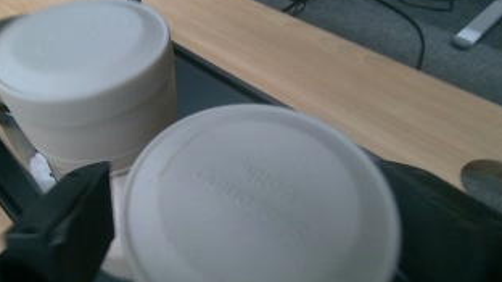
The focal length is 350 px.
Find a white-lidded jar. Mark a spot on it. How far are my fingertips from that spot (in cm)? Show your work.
Where the fingertips would meet: at (236, 183), depth ≈ 11.2 cm
White-lidded jar: at (79, 58), depth ≈ 10.3 cm
Forward = object depth - fingertip depth = 10.3 - 11.2 = -0.9 cm
Right of the fingertips ≈ -4.7 cm
Down from the fingertips ≈ -3.8 cm
Total distance = √(forward² + right² + down²) = √((-0.9)² + (-4.7)² + (-3.8)²) = 6.1 cm
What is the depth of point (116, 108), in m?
0.102
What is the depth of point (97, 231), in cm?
8.1
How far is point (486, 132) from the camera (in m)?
0.277
